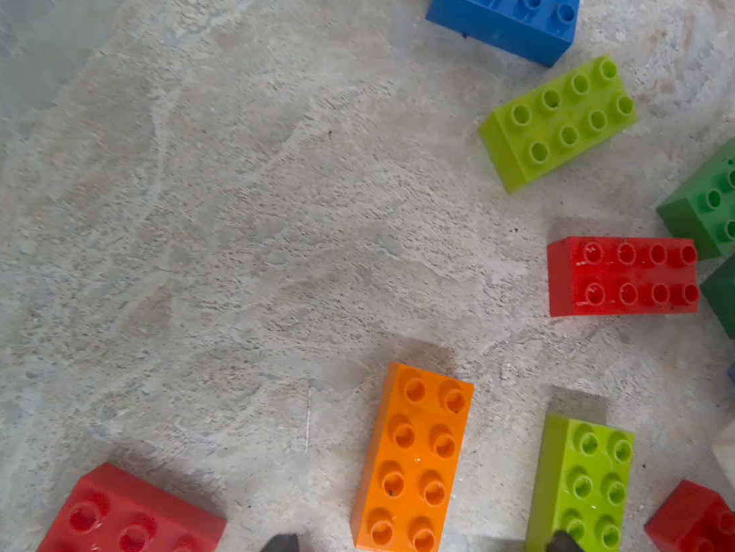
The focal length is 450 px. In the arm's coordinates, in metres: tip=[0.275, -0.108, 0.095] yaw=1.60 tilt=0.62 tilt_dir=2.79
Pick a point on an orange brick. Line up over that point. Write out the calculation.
Orange brick: pixel (412, 462)
Spot straight below the gripper: (374, 465)
Offset right in the image ~ 0.014 m
Offset up in the image ~ 0.000 m
Image right, in the arm's axes = (cos(yaw), sin(yaw)) = (cos(1.60), sin(1.60)) = (-0.029, 1.000)
Image up, in the arm's axes = (-sin(yaw), cos(yaw)) = (-1.000, -0.029)
Move = offset right * image right + offset up * image up = 0.014 * (-0.029, 1.000) + 0.000 * (-1.000, -0.029) = (0.000, 0.014) m
Target = tip + move = (0.275, -0.108) + (0.000, 0.014) = (0.275, -0.094) m
Distance to move = sqrt(0.000**2 + 0.014**2) = 0.014 m
Lined up before the move (within 0.02 m)? 0.014 < 0.02, so yes
